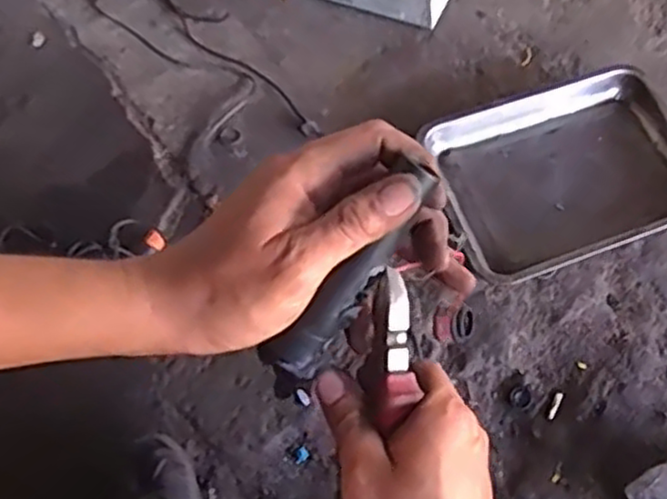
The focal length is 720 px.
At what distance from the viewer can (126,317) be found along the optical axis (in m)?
0.355

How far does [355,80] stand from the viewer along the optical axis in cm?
107.7

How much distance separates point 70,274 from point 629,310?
0.682 metres

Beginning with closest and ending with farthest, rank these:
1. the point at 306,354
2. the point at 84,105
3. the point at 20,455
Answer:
the point at 306,354
the point at 20,455
the point at 84,105

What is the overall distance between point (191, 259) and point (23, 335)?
7.7 centimetres

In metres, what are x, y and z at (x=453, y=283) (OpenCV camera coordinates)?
(0.066, 0.018, 0.382)

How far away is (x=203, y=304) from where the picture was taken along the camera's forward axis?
1.142 ft

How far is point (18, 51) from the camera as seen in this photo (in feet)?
3.802

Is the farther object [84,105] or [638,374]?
[84,105]

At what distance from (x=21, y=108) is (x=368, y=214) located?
2.949 ft

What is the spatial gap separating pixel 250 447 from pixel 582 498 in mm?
370

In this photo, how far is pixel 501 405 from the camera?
824 mm

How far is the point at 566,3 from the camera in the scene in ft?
3.651

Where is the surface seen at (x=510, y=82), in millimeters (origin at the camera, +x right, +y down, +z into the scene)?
(263, -248, 1047)

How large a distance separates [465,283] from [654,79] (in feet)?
2.606

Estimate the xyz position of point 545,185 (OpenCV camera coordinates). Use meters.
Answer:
(0.294, -0.089, 0.963)

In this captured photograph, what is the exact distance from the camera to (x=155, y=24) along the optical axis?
116.7cm

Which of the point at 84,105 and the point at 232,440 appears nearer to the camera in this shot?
the point at 232,440

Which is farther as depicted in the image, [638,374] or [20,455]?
[20,455]

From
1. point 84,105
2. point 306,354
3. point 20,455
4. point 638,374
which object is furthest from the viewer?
point 84,105

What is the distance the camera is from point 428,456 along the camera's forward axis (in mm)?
331

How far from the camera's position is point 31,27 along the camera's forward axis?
1168mm

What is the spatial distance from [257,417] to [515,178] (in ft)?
1.498
